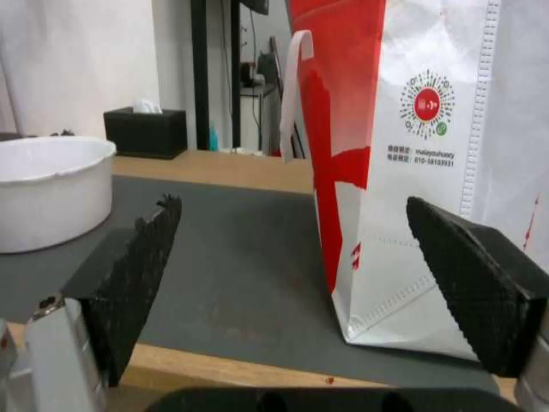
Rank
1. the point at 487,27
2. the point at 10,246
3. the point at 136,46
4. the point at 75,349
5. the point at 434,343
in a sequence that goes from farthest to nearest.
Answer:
the point at 136,46 → the point at 10,246 → the point at 434,343 → the point at 487,27 → the point at 75,349

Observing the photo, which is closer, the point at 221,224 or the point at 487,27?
the point at 487,27

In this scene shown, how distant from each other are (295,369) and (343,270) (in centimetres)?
9.1

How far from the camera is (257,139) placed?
2.096 meters

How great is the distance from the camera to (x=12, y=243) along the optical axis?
1.301 feet

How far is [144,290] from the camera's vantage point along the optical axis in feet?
0.302

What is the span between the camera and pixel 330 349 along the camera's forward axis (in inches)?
11.72

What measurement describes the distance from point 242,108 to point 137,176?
3.803 feet

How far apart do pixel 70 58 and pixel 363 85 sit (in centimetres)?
101.4

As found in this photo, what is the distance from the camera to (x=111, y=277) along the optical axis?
0.248 feet

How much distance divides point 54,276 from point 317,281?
36.2 cm

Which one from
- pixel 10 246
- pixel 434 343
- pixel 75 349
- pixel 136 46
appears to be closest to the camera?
pixel 75 349

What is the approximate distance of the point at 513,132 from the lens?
232 mm

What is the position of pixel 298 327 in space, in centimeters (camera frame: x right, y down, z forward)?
(2.5, 10.7, 32.2)

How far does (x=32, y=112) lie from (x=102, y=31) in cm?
36.0

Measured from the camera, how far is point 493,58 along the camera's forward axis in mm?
230

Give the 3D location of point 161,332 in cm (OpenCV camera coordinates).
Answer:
(-12.8, 10.7, 30.8)

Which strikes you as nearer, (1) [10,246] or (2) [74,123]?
(1) [10,246]

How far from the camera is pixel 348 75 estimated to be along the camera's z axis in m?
0.267

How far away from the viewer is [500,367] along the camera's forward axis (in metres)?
0.079

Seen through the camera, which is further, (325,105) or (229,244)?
(229,244)

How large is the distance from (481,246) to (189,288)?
0.341m

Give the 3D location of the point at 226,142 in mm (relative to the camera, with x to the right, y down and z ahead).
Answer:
(-268, -248, 1492)
